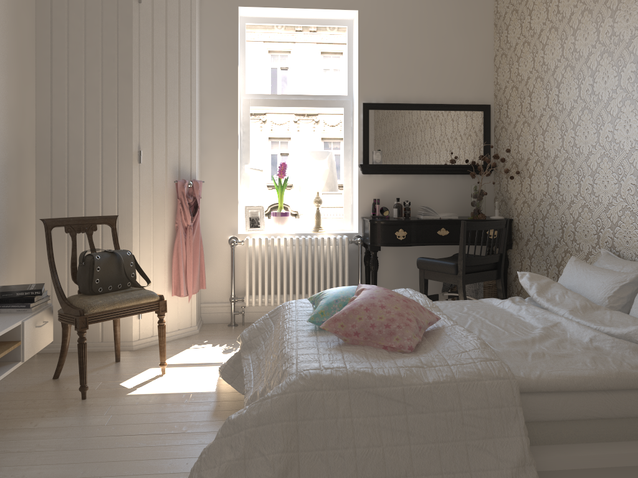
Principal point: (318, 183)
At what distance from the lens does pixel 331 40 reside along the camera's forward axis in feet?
15.3

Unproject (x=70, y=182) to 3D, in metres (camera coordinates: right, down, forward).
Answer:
(-1.61, -0.01, 3.56)

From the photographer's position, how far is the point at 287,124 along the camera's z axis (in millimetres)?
4599

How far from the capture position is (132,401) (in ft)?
9.02

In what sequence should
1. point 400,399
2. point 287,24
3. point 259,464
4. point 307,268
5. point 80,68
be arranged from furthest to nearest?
point 287,24 → point 307,268 → point 80,68 → point 400,399 → point 259,464

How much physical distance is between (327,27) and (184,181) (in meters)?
1.85

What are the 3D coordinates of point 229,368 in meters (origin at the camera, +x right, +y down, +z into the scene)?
(-0.44, 0.91, 2.70)

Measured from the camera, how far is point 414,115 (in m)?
4.44

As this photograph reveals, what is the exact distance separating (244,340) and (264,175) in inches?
82.1

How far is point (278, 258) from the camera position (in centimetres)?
417

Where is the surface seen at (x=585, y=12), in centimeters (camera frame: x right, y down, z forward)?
(156, -101, 322)

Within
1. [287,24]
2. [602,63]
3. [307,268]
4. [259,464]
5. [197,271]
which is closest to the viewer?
[259,464]

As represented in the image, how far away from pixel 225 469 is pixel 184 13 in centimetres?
321

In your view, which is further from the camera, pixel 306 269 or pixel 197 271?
pixel 306 269

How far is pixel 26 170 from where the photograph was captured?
3402mm

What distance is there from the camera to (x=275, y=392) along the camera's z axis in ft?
5.41

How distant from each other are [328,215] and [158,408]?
2303mm

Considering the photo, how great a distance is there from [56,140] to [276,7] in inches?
75.8

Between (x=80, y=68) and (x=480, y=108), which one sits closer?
(x=80, y=68)

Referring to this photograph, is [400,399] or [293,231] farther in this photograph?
[293,231]

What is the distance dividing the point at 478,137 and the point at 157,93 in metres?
2.52

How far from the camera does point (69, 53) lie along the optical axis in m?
3.56

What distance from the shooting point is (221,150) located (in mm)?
4292
